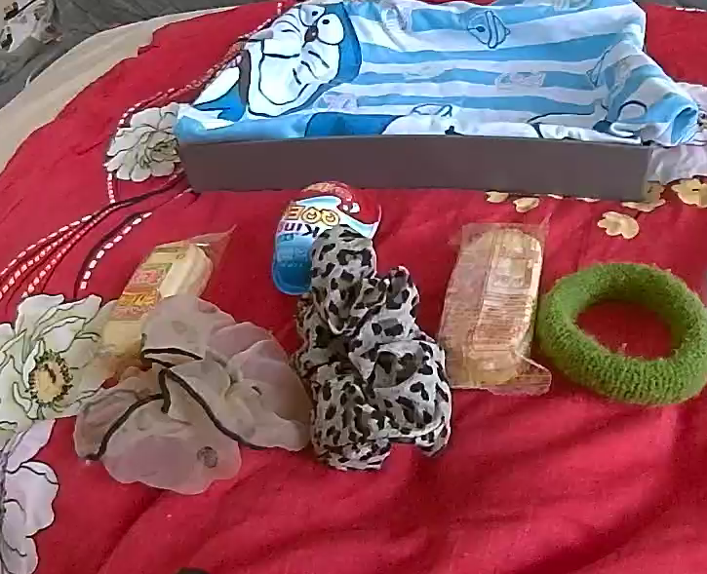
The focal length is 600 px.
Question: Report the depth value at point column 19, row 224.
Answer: 40.9 cm

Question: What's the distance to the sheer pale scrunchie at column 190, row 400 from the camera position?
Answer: 21.8 cm

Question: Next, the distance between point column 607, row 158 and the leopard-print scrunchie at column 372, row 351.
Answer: 18.8 cm

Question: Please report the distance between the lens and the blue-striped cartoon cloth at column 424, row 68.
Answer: 47.6 cm

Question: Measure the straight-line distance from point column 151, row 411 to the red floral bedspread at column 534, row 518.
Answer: 14.9 cm

